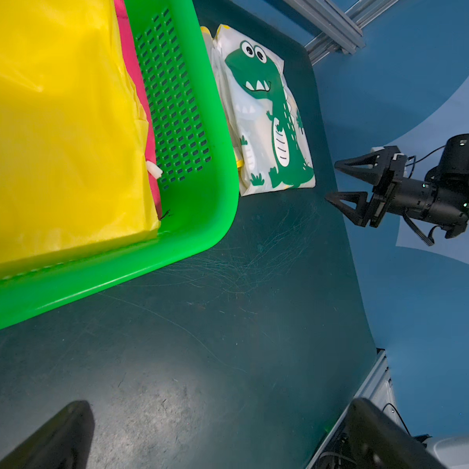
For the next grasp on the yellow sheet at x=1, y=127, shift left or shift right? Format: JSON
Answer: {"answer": "left"}
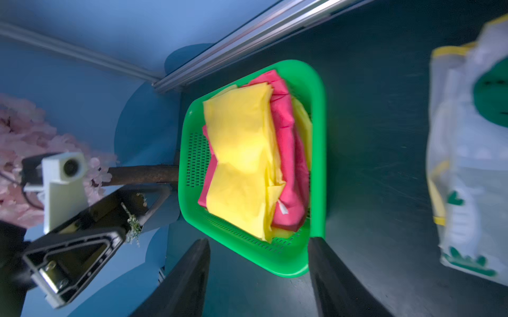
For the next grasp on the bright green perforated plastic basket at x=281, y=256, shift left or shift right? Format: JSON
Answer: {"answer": "right"}
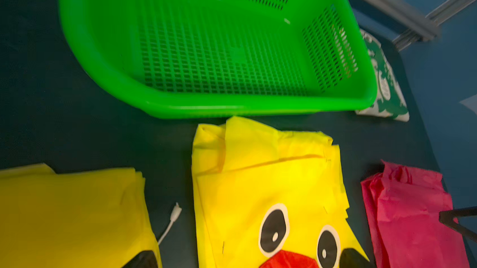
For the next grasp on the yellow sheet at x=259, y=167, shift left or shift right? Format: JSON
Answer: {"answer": "right"}
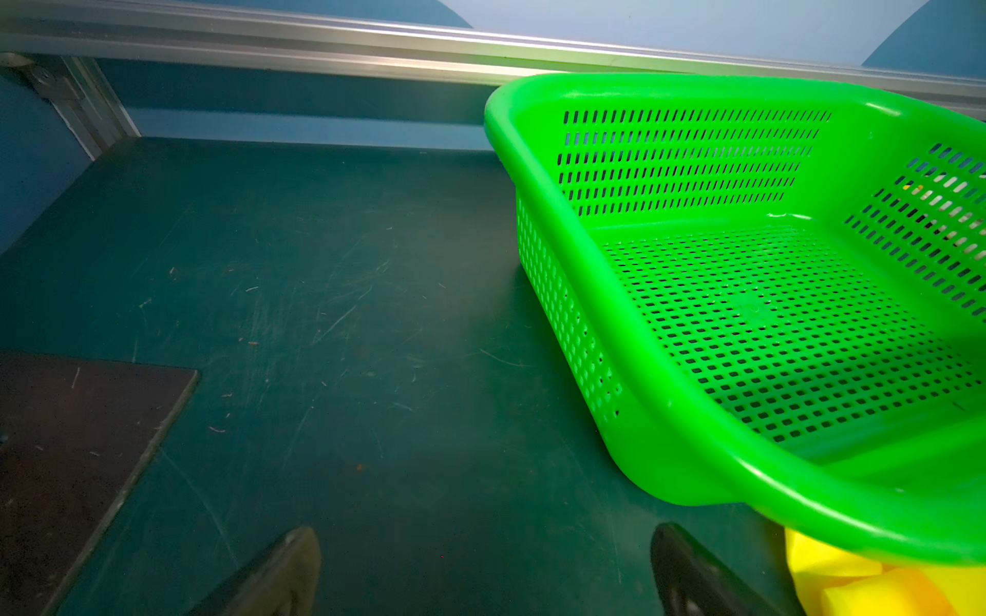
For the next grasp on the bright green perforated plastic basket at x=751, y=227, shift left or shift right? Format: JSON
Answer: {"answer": "right"}
